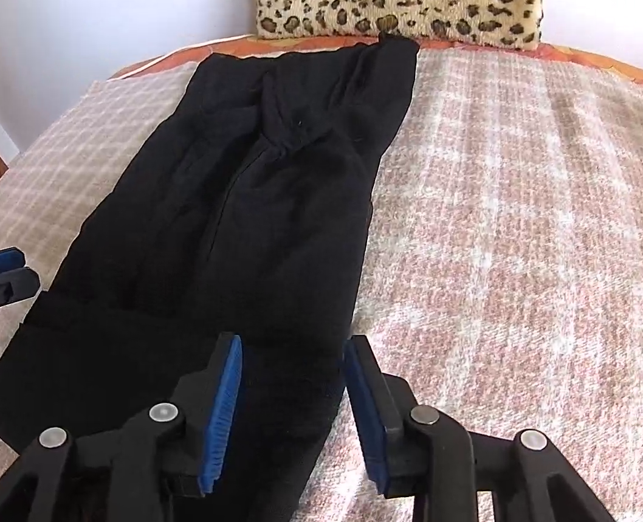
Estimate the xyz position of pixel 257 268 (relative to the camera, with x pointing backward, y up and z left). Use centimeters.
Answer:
(-18.6, -0.4, 3.2)

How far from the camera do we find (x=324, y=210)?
19.2cm

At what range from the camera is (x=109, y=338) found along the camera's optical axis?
17.6 centimetres

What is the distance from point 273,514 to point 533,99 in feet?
1.075

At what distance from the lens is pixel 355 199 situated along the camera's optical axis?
19.4 centimetres

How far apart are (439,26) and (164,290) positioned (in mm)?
379

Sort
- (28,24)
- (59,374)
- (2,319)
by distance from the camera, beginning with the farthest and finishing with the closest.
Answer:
(28,24)
(2,319)
(59,374)

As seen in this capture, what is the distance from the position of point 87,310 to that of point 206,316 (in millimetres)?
85

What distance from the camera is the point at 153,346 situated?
0.555 ft

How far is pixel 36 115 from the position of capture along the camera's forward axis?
0.993 m

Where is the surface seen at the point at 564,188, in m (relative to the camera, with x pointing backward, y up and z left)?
(-0.194, 0.042, -0.152)

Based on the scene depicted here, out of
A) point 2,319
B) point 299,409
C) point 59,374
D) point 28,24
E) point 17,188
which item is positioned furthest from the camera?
point 28,24

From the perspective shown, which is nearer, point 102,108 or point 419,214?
point 419,214

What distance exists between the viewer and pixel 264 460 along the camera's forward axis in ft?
0.432

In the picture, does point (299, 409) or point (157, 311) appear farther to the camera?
point (157, 311)

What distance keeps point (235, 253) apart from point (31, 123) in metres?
1.459

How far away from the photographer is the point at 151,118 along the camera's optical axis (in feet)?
1.186

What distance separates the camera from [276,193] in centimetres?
21.6

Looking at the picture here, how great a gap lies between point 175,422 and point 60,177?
39.3cm

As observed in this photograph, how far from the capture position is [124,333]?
0.580 feet

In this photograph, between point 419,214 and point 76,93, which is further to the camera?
point 76,93

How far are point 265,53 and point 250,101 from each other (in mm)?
165

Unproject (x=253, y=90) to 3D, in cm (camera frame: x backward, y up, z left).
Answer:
(-31.3, 15.5, 6.0)
